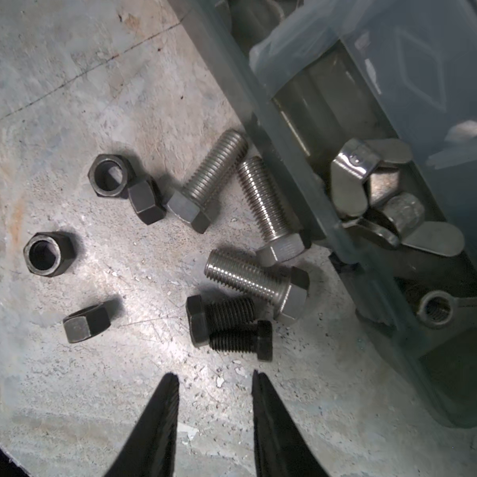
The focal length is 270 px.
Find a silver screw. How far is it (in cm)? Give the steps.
Pixel: (286, 245)
Opposite edges: (237, 165), (286, 260)
Size in the image = sqrt((286 - 237)^2 + (260 - 165)^2) = 107 px
Real size ≈ 4.9 cm
Depth = focal length * real size / size in the image = 270 * 4.9 / 107 = 12.4 cm
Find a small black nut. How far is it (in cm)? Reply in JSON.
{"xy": [87, 322], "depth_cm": 13.1}
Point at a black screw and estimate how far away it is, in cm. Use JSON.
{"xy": [243, 340], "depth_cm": 13.4}
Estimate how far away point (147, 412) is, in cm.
7.4
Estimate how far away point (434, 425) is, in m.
0.144
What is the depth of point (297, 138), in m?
0.140
